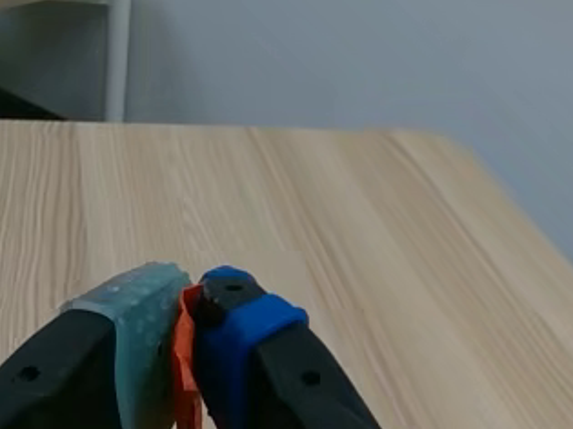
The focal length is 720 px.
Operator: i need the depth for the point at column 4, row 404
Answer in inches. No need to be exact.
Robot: About 3 inches
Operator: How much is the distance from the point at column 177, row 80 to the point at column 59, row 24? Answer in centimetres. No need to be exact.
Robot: About 24 centimetres
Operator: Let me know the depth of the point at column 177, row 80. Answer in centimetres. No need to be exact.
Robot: About 120 centimetres
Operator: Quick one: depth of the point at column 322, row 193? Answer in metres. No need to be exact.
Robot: About 0.63 metres
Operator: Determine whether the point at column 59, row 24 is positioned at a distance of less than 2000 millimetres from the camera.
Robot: Yes
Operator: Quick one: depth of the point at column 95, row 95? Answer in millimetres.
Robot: About 1252 millimetres
